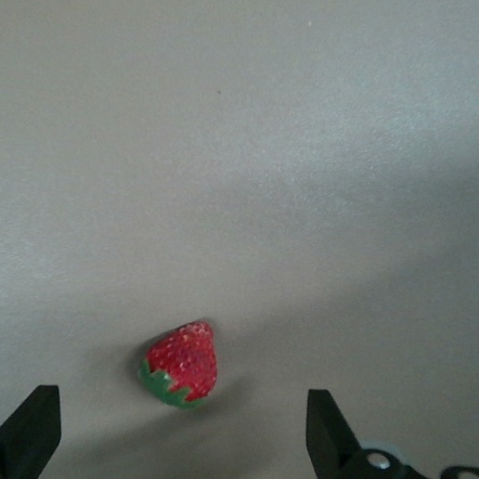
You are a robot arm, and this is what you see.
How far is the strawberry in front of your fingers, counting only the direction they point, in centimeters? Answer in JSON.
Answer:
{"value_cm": 0.7}
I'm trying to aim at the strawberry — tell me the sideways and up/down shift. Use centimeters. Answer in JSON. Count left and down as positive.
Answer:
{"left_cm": 0.2, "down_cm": -1.7}
